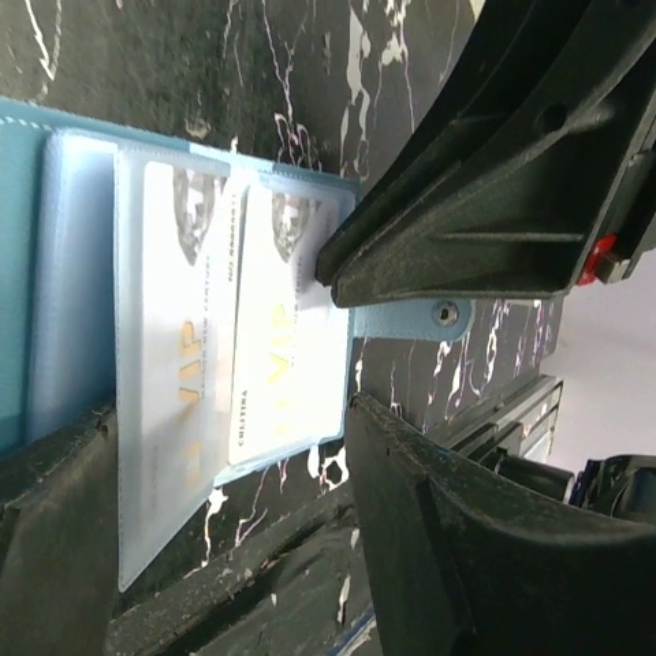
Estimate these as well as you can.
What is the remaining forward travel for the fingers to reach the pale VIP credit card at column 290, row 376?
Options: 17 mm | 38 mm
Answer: 38 mm
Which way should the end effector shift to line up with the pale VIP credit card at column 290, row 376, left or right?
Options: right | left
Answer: right
